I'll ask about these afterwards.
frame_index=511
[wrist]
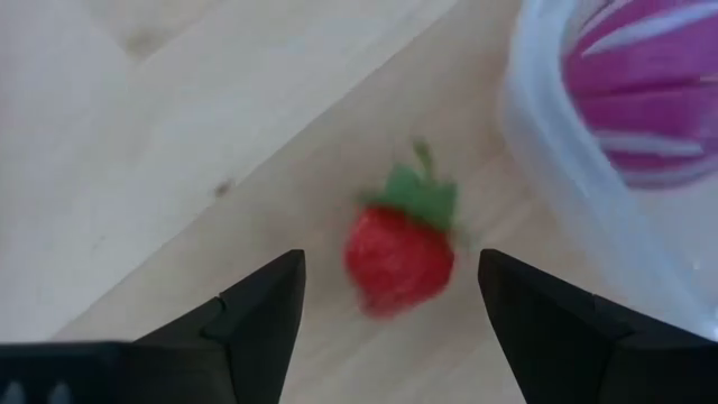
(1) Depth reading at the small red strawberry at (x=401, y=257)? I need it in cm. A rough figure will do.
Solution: 10 centimeters
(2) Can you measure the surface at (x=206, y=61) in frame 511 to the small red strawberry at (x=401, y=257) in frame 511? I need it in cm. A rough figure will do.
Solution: 8 centimeters
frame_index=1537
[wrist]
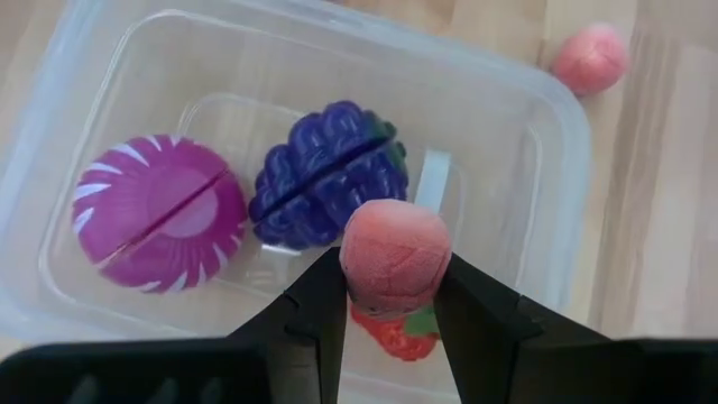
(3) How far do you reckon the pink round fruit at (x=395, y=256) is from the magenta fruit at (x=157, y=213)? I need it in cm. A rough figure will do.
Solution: 8 centimeters
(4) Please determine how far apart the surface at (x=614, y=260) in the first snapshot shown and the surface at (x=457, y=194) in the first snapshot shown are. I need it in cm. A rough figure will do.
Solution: 6 centimeters
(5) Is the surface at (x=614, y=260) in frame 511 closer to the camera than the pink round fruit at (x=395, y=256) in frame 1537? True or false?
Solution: false
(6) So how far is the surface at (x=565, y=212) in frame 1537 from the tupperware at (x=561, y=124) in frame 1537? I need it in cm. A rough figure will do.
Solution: 3 centimeters
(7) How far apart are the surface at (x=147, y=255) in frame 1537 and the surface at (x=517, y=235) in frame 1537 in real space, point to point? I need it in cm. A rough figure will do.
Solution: 15 centimeters
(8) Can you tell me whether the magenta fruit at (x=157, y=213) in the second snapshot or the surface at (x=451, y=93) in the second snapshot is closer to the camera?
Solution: the magenta fruit at (x=157, y=213) in the second snapshot
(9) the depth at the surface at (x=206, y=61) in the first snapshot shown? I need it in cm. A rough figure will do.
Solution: 11 centimeters
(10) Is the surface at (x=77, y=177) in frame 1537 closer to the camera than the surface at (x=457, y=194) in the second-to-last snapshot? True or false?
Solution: false
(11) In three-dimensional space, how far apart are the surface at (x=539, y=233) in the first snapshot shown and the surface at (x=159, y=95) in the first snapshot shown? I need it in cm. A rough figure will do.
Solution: 13 centimeters
